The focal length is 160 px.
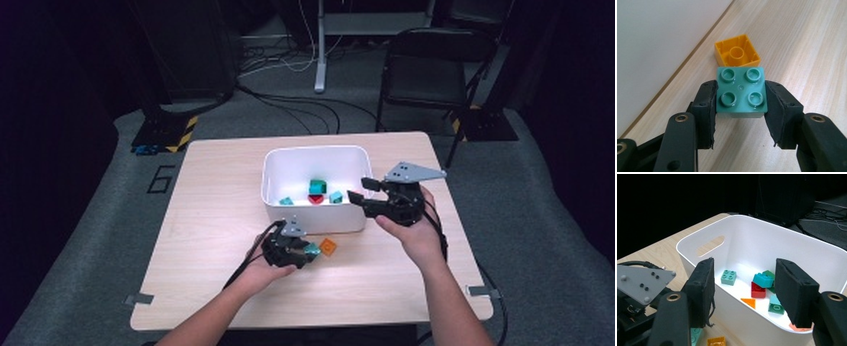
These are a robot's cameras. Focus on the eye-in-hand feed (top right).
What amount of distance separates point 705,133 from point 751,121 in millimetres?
71

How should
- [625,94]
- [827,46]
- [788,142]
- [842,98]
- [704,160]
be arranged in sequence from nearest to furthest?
1. [788,142]
2. [625,94]
3. [704,160]
4. [842,98]
5. [827,46]

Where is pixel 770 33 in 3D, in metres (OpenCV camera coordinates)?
(0.044, -0.060, 0.179)

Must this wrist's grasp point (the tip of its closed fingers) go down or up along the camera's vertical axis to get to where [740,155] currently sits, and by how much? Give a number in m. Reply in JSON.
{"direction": "down", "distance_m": 0.048}

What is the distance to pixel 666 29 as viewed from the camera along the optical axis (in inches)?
3.94

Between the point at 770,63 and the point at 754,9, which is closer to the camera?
the point at 770,63

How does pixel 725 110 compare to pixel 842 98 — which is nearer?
pixel 725 110

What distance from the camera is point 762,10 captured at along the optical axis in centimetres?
19.3

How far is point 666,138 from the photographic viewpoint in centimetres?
5.6

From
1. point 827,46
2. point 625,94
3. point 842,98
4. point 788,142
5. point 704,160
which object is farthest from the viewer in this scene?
point 827,46

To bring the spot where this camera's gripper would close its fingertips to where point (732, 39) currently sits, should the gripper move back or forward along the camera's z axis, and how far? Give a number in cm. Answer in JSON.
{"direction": "forward", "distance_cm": 2.9}

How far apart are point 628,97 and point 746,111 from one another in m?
0.08

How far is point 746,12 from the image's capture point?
190mm

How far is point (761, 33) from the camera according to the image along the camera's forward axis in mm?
178

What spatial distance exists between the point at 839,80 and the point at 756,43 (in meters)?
0.09

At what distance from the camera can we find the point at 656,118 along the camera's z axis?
13.2 centimetres

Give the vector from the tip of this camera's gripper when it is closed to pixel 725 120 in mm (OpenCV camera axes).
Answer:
(-12, 22, 22)

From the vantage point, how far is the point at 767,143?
13.0cm

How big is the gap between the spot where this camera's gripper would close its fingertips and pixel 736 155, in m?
0.05

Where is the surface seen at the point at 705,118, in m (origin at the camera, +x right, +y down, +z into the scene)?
(-0.012, 0.015, 0.072)

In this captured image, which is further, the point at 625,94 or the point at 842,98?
the point at 842,98

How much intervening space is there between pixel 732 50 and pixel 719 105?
0.07 m

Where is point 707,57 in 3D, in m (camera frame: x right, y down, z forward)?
(-0.025, -0.029, 0.159)

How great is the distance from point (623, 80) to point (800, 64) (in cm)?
15.6

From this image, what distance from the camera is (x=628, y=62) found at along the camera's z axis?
87 mm

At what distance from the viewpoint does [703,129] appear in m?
0.07

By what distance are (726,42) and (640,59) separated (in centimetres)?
7.5
